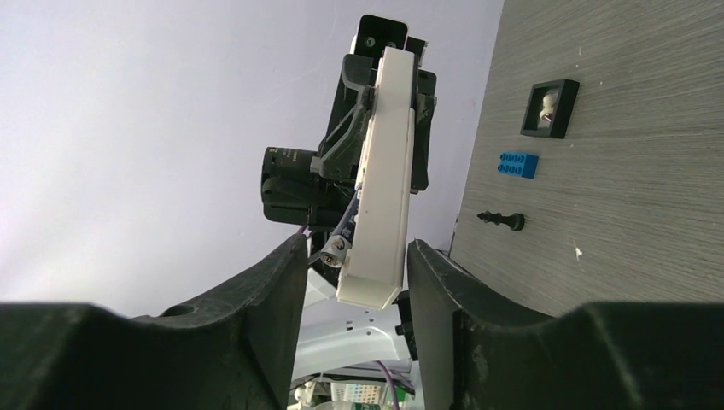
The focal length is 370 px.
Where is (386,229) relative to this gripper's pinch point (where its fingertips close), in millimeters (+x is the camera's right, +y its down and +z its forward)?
(12, -7, 1)

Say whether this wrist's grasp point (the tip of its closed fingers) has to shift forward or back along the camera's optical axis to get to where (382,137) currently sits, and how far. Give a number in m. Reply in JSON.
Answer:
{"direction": "forward", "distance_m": 0.029}

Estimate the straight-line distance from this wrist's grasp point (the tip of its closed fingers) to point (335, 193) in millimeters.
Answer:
212

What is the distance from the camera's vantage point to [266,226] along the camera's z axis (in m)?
0.738

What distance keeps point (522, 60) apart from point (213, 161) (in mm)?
574

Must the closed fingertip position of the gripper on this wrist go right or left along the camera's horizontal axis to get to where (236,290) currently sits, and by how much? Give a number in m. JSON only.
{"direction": "left", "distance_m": 0.028}

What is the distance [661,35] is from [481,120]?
13.71 inches

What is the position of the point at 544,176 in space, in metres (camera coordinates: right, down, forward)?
(0.234, -0.039, 0.477)

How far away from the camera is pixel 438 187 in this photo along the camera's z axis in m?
0.783

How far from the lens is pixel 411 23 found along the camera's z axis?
0.734m

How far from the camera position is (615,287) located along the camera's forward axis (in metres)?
0.348

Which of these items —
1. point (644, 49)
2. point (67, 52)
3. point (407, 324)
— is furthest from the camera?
point (67, 52)

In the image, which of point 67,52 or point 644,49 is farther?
point 67,52

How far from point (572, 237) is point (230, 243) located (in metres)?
0.597

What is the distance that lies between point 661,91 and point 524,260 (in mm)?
246

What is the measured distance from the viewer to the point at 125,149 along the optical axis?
68.4 centimetres

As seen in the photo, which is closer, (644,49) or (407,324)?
(644,49)

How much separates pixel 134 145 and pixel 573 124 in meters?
0.725

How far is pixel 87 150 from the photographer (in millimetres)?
675

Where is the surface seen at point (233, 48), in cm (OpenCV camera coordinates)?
(-24.5, -29.7, 68.9)

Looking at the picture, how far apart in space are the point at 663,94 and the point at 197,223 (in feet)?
2.384

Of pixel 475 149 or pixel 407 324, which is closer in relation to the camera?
pixel 407 324

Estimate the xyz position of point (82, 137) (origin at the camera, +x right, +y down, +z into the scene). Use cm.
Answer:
(-51.8, -12.6, 67.1)

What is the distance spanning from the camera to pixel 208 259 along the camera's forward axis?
73.3 cm

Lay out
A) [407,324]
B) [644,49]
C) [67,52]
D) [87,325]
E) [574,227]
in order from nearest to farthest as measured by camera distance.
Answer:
[87,325] → [644,49] → [574,227] → [407,324] → [67,52]

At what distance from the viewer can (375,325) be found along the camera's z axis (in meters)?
0.461

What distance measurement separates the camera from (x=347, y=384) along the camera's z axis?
76.1 centimetres
